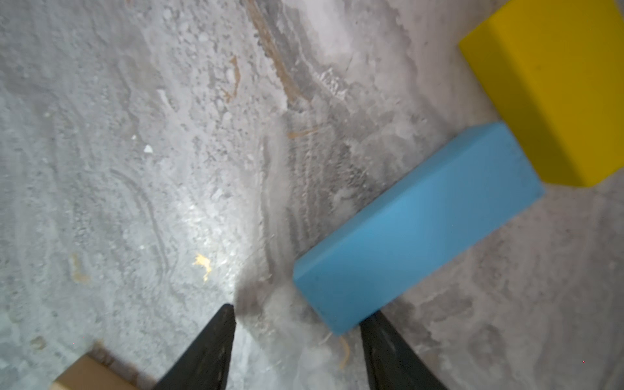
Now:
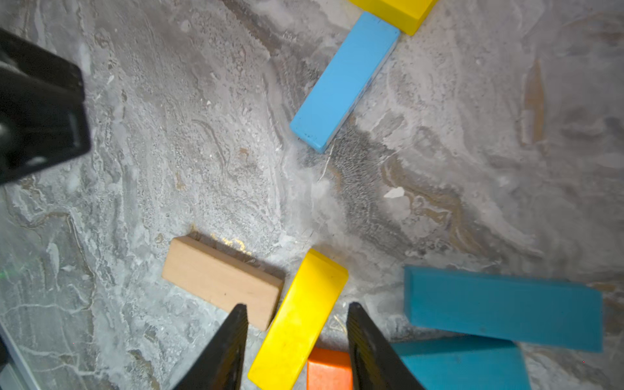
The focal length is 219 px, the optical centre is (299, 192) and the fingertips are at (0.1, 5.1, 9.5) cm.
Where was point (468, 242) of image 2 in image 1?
out of view
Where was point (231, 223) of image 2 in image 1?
[165, 359]
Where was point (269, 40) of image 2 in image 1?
[293, 72]
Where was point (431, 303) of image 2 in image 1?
out of view
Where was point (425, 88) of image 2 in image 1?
[521, 273]
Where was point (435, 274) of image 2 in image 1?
out of view
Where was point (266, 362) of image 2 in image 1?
out of view
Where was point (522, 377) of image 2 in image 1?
out of view
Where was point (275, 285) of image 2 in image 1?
out of view
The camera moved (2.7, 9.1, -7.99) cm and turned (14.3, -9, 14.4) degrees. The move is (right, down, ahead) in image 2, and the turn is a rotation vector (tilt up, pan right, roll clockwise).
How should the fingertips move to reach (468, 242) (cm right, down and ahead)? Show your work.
In image 1: out of view, so can't triangulate
Depth ≈ 13.7 cm
Right of the camera = (x − centre x) × depth / focal length = (468 − 299) × 13.7 / 219 = 10.6 cm
Down from the camera = (y − centre y) × depth / focal length = (242 − 192) × 13.7 / 219 = 3.1 cm
From the fingertips = (right, down, depth) − fingertips = (10.6, 3.1, 13.7) − (0.1, 5.1, 9.5) = (10.5, -2.0, 4.2) cm
Between the fingers? no
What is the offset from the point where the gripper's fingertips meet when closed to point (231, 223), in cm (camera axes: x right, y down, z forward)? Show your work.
In image 1: (165, 359)
Lens distortion: small
Corrected for the turn = (165, 359) rotated by (-14.3, 9, -14.4) degrees = (239, 482)
Parallax in y = 482 − 223 = 259 px
Pixels from centre = 482 − 192 = 290 px
Depth = (focal length × move down − pixels from centre × move ahead) / parallax = (219 × 9.1 − 290 × (-7.99)) / 259 = (1992.9 − (-2317.1)) / 259 = 4310 / 259 = 16.6 cm
Right of the camera ≈ -5.2 cm
Down from the camera ≈ 2.2 cm
From the fingertips = (right, down, depth) − fingertips = (-5.2, 2.2, 16.6) − (0.1, 5.1, 9.5) = (-5.3, -2.9, 7.1) cm
Between the fingers? no
